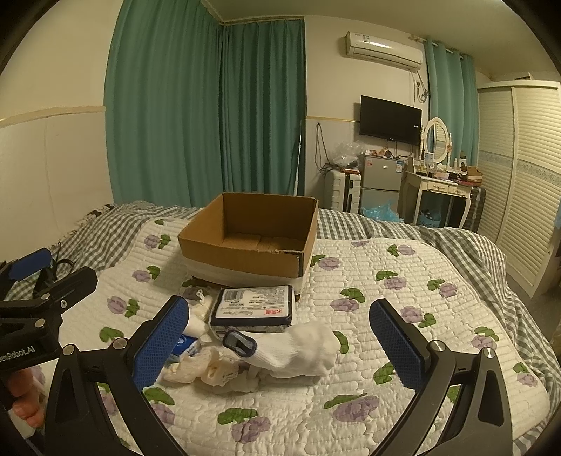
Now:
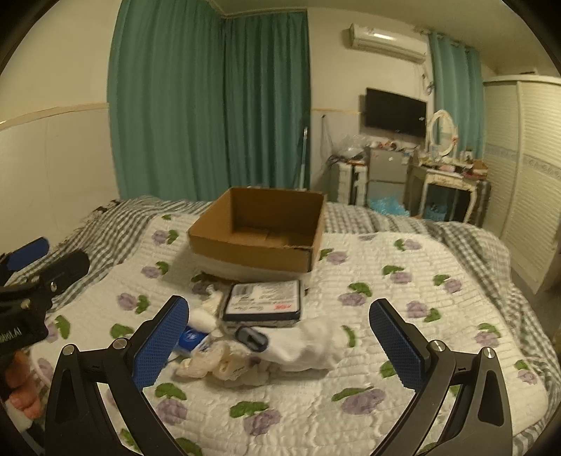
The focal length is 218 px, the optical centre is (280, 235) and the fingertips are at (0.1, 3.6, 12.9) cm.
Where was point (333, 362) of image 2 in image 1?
[324, 369]
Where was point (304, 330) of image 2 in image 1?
[294, 336]
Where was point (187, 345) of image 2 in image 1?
[176, 349]
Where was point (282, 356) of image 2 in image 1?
[271, 362]
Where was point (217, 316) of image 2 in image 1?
[206, 321]
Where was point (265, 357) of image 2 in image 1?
[254, 363]
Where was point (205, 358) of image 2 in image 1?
[193, 363]
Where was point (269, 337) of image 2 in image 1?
[258, 343]
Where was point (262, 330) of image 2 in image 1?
[252, 335]
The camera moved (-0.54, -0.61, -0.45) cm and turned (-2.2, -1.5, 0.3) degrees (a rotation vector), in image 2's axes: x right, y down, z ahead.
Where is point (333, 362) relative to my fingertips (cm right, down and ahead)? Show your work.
Match in image 1: (324, 369)
Lens distortion: too large to triangulate
Depth by eye ~ 22.3 cm
Right of the camera ~ 6.4 cm
Down from the camera ~ 15.3 cm
From the fingertips = (right, down, depth) - fingertips = (6.4, 15.3, 22.3) - (0.1, 3.6, 12.9) = (6.3, 11.7, 9.4) cm
Would closing now pinch that exact spot? no
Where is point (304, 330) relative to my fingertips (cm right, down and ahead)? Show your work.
Match in image 1: (294, 336)
Lens distortion: small
Without the rotation = (294, 336) rotated by (2.2, 1.5, -0.3) degrees = (300, 326)
Shift in x = 300 - 304 = -4 px, too small to triangulate
Depth by eye ~ 23.2 cm
Right of the camera ~ 2.9 cm
Down from the camera ~ 10.9 cm
From the fingertips = (right, down, depth) - fingertips = (2.9, 10.9, 23.2) - (0.1, 3.6, 12.9) = (2.8, 7.3, 10.3) cm
Would closing now pinch that exact spot? no
